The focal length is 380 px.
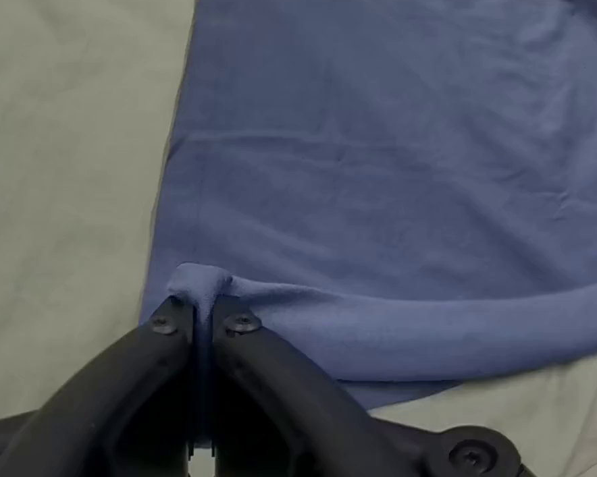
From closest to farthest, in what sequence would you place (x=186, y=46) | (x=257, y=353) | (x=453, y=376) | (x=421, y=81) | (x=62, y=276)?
(x=257, y=353)
(x=62, y=276)
(x=453, y=376)
(x=186, y=46)
(x=421, y=81)

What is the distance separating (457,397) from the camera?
0.178 m

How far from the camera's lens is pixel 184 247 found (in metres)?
0.166

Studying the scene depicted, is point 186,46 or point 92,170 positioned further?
point 186,46

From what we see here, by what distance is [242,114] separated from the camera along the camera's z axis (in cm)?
19.6

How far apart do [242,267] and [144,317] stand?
1.85 inches

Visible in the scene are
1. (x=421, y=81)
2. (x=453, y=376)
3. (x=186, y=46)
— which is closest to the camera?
(x=453, y=376)

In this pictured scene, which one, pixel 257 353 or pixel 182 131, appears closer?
pixel 257 353

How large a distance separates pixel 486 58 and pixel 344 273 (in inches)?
8.63

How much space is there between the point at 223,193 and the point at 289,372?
0.116 meters

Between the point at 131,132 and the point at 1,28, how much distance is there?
5.69 inches

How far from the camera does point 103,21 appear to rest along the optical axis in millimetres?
198

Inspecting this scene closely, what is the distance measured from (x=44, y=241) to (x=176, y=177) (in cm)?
7.1

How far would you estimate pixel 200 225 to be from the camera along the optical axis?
172 mm

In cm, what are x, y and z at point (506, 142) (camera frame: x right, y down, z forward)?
(14.2, -5.3, 23.3)

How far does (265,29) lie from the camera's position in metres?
0.222

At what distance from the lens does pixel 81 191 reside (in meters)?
0.162

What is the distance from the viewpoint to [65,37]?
18.7 centimetres

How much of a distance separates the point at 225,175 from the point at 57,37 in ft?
0.493

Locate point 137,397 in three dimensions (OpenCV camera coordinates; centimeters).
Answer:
(-3.0, 3.4, 7.1)

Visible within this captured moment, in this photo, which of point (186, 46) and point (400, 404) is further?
point (186, 46)

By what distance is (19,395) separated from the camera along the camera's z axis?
12.8cm

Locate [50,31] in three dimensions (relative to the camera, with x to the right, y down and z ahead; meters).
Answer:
(-0.161, -0.131, 0.186)
